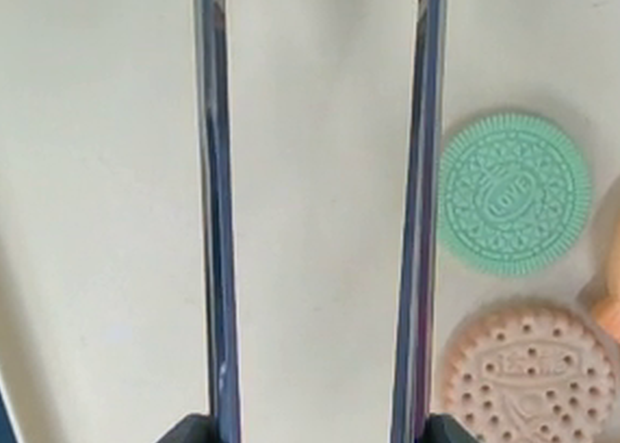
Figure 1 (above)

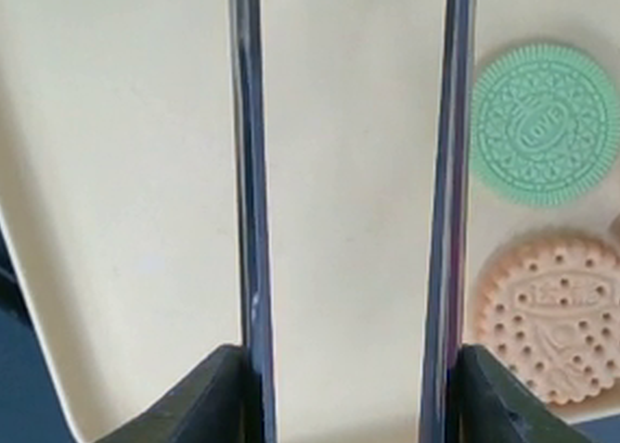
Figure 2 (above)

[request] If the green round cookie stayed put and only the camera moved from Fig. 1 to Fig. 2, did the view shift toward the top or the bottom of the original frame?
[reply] the bottom
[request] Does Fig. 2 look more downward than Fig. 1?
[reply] yes
